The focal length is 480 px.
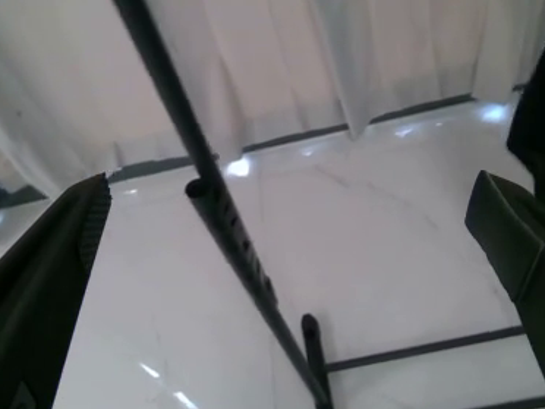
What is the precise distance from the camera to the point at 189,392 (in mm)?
1115

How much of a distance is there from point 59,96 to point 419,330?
3.720 ft

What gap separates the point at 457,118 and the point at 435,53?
0.204m

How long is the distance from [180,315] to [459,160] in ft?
2.851

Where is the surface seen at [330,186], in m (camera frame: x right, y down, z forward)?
(0.167, -0.051, 1.390)

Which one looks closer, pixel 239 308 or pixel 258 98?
pixel 239 308

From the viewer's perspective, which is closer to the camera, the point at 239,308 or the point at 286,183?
the point at 239,308

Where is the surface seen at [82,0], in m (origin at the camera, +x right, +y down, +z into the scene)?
(-0.448, -0.482, 1.099)

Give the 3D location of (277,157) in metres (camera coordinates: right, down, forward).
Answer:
(0.016, -0.147, 1.507)

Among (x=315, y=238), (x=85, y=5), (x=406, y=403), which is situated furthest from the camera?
(x=315, y=238)

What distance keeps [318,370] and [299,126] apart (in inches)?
29.54

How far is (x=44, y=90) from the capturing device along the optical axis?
1297mm

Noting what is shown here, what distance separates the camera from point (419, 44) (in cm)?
133.8

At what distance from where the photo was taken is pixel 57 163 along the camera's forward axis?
57.49 inches

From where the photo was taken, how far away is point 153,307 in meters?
1.282

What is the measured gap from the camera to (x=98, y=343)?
1.251 m

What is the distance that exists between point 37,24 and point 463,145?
1176 mm

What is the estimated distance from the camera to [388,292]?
1152 mm

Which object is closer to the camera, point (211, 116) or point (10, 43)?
point (10, 43)

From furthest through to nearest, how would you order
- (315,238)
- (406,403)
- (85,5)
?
(315,238) → (85,5) → (406,403)

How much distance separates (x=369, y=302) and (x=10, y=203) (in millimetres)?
1285

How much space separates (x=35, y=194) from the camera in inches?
63.87

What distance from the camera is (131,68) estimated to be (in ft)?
4.120
